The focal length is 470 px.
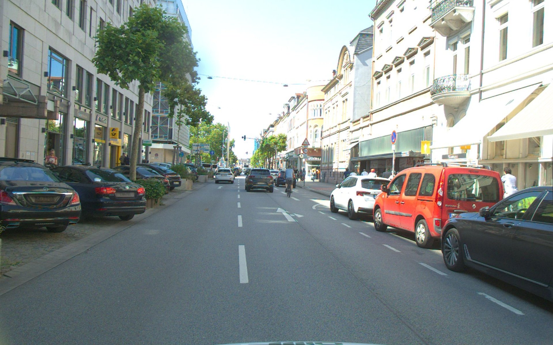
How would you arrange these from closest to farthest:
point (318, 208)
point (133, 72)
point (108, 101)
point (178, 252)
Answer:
point (178, 252) → point (133, 72) → point (318, 208) → point (108, 101)

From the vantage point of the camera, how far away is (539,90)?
58.7 ft

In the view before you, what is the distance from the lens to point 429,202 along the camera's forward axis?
10123 mm

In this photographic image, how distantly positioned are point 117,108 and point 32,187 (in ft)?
131

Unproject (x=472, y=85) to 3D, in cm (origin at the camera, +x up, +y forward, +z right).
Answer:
(394, 2287, 940)

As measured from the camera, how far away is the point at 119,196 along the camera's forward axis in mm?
12176

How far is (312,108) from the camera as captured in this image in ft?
256

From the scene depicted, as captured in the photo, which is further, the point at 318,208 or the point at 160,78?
the point at 318,208

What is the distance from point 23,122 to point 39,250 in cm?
2076

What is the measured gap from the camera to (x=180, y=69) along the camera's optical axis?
17.5 m

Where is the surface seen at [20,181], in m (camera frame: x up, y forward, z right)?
(-0.22, 9.13, -5.12)

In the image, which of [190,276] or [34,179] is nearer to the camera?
[190,276]

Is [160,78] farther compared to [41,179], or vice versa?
[160,78]

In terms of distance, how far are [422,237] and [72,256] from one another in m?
7.09

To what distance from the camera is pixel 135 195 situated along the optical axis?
1235 centimetres

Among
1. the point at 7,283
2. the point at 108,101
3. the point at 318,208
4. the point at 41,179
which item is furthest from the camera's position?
the point at 108,101

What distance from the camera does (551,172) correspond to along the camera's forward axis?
693 inches

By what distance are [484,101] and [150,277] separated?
19012mm

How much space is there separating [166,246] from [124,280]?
2.66 metres

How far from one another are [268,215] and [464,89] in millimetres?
13756

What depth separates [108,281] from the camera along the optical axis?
6259 millimetres

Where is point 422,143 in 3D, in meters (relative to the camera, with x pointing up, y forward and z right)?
(1.39, 26.23, 7.99)

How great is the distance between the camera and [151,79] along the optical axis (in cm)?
1634
